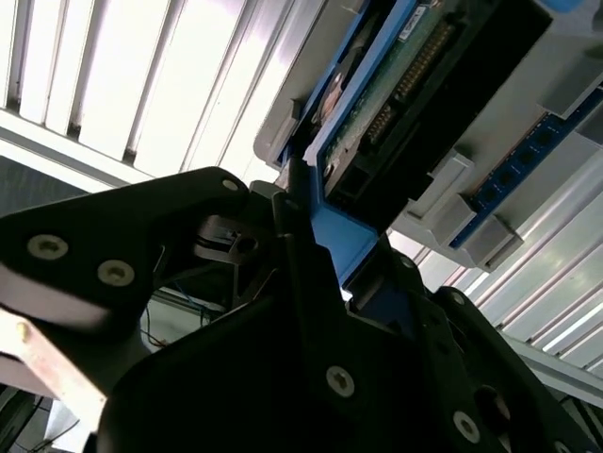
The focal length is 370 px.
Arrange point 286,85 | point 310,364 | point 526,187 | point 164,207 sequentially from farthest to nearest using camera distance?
point 526,187, point 286,85, point 164,207, point 310,364

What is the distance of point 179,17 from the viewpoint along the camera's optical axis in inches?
8.57

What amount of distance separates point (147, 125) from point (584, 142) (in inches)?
11.58

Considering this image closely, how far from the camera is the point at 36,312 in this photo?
2.42 inches

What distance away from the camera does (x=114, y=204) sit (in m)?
0.080

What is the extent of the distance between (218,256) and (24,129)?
0.772 feet

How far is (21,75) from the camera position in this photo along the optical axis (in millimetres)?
236

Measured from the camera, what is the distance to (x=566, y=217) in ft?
0.937

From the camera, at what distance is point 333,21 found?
0.700ft

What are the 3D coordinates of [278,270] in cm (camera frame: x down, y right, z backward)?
(1.1, -0.5, -8.9)

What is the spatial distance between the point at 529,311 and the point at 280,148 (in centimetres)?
27.5

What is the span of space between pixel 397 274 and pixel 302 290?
42 mm

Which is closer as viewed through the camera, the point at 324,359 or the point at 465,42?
the point at 324,359

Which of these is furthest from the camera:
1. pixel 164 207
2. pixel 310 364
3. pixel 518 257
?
pixel 518 257

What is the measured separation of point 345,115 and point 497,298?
0.272 meters

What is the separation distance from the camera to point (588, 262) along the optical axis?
30.9 centimetres

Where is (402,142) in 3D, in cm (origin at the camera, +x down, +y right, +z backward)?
(-2.2, 2.8, -10.2)

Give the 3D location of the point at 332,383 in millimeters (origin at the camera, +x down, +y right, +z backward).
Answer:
(26, 5, -62)

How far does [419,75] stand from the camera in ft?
0.313

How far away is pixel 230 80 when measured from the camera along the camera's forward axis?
236 millimetres

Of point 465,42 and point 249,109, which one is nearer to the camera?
point 465,42

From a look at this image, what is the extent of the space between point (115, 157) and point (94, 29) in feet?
0.268

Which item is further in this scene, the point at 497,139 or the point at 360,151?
the point at 497,139
